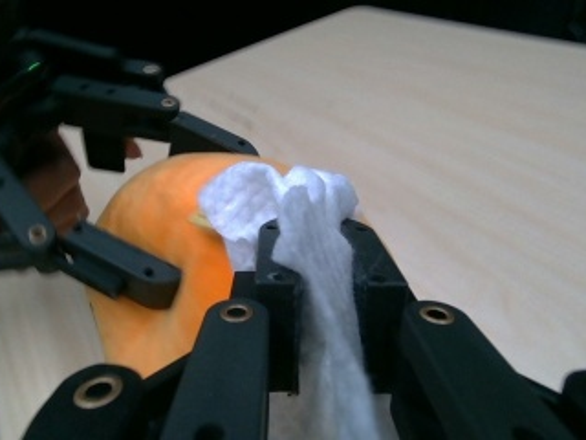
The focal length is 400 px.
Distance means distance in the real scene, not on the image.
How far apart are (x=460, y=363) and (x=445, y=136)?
0.319 meters

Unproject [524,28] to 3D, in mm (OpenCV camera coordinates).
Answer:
(817, -677, 1440)

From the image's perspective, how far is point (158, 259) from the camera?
0.106 m

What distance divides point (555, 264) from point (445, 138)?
145 millimetres

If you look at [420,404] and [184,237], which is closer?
[420,404]

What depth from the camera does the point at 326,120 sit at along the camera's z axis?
0.389m

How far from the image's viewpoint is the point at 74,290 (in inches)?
10.18

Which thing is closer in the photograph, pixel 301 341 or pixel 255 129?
pixel 301 341

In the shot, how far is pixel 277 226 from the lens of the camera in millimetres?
96

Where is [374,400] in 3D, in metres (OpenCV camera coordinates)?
(0.015, 0.034, 0.076)

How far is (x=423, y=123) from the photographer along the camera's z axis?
1.194 feet

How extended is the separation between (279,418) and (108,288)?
5.7 centimetres

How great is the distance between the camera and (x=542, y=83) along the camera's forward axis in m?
0.392

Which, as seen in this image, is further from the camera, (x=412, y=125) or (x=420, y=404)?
(x=412, y=125)

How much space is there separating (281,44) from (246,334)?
0.571 meters

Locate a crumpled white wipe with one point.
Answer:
(288, 195)

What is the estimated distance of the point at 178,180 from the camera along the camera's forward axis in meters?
0.127

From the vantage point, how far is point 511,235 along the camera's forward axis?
0.254 m
